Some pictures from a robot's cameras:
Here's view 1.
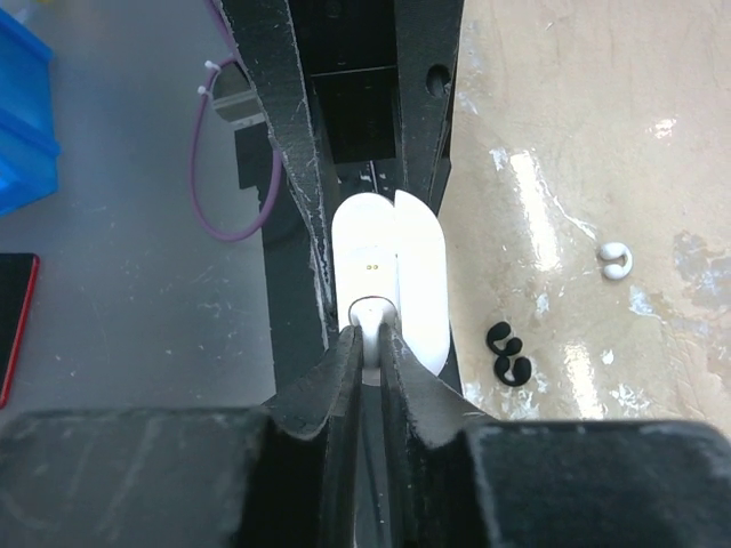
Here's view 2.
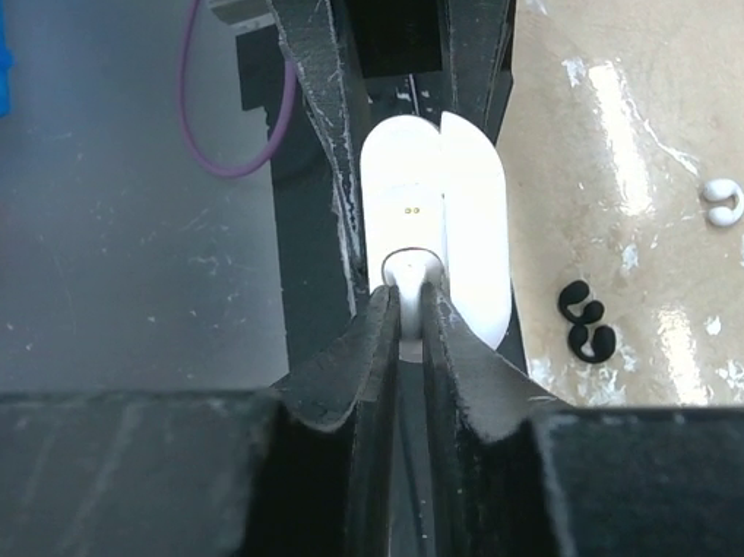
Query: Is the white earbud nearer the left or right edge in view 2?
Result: Right
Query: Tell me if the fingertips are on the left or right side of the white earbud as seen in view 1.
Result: Left
